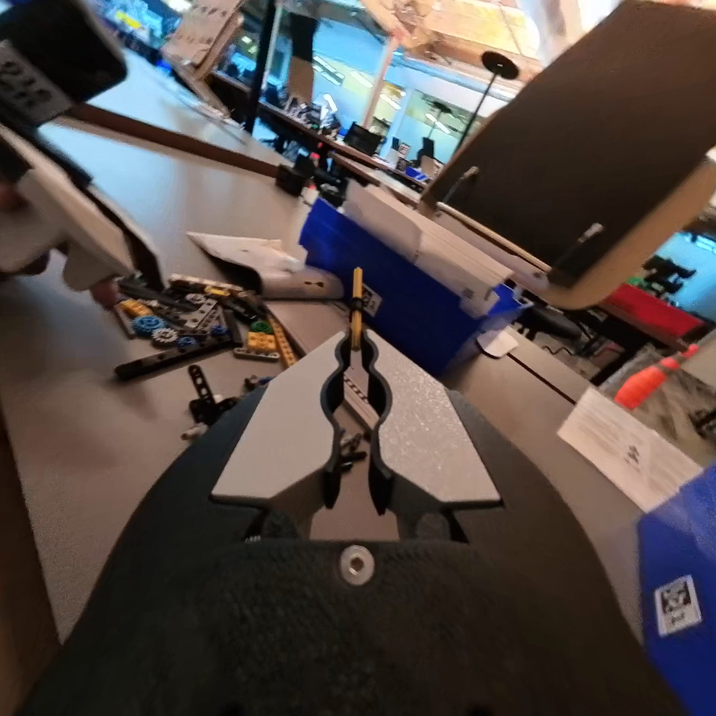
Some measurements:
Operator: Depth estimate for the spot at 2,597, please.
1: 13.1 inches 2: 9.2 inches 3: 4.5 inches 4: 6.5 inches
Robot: 3
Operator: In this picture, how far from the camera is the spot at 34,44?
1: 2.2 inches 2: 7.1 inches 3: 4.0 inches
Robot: 2
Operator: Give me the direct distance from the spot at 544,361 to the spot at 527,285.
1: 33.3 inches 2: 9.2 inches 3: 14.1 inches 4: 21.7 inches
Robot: 2
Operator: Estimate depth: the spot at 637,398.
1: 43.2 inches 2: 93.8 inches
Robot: 2
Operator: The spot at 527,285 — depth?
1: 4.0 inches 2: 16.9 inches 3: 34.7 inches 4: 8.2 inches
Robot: 2
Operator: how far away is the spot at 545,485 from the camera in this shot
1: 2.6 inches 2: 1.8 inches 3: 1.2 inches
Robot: 1
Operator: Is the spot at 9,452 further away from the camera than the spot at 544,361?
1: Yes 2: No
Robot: 2
